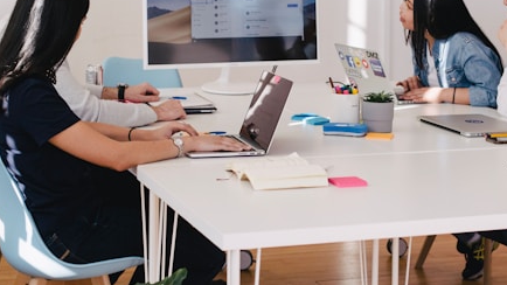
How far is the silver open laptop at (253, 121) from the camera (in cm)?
262.1
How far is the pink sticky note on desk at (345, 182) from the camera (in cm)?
218.8
